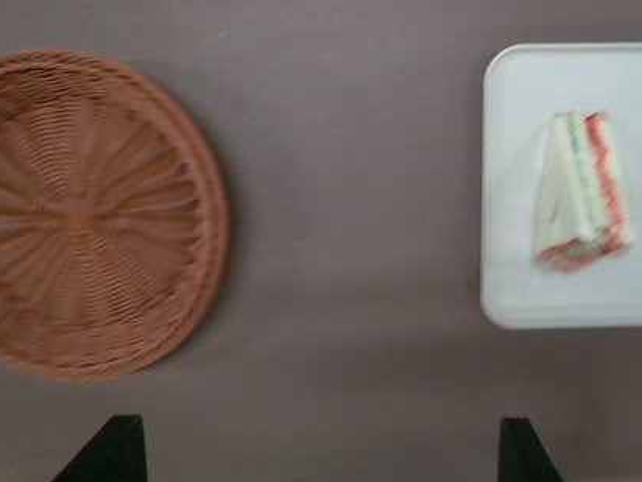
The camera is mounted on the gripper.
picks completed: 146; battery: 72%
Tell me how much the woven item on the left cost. I can't tell its price from a photo.
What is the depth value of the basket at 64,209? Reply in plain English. The depth of the basket at 64,209 is 59.4 cm.
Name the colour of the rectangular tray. White
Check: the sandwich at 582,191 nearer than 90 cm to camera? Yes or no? yes
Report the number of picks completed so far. 146 picks
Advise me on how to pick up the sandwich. Grip it gently by its sides so that it isn't squashed and the filling stays in.
